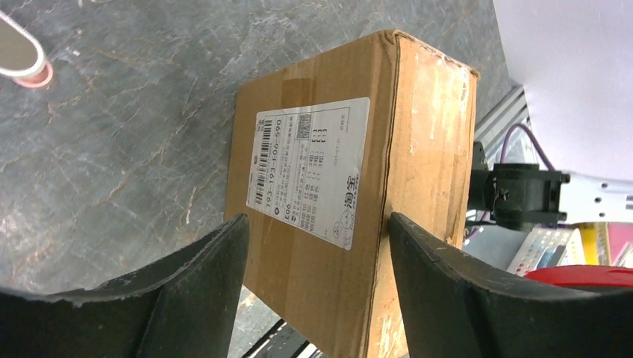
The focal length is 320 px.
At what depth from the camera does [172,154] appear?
0.273 meters

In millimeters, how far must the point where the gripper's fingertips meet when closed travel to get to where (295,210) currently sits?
44

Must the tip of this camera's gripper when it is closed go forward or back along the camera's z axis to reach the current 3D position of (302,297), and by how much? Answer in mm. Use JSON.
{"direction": "forward", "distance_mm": 29}

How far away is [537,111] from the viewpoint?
66.3 centimetres

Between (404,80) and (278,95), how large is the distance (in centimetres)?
10.5

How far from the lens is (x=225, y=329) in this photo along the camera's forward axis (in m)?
0.112

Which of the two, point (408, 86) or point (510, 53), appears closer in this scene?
point (408, 86)

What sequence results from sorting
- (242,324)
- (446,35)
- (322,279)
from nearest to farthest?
(322,279), (242,324), (446,35)

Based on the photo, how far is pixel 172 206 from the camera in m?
0.276

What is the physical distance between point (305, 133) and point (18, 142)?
0.197m

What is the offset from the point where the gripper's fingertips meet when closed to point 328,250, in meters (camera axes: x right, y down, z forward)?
(0.005, 0.018, 0.016)

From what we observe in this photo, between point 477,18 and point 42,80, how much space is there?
23.25 inches

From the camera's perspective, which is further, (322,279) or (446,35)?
(446,35)

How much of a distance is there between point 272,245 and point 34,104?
0.190 metres

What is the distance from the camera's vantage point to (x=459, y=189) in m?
0.184

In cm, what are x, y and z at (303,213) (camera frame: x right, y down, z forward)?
(-1.0, 1.9, 18.5)

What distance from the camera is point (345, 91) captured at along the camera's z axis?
0.164 m

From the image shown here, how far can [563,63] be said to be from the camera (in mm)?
575

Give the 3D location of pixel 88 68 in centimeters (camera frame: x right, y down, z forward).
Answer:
(-17.2, -8.2, 23.5)

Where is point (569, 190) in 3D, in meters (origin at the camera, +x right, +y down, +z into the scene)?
(0.297, 0.013, 0.383)

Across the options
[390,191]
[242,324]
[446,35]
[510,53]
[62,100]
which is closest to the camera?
[390,191]

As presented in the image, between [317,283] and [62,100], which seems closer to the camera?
[317,283]

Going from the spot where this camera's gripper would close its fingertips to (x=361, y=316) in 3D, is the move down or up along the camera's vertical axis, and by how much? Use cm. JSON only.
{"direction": "down", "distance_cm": 4.3}

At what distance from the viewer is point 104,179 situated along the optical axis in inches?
9.66

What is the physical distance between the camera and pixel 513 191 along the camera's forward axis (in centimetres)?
40.5

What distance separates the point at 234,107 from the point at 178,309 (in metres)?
0.252

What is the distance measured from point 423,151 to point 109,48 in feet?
0.793
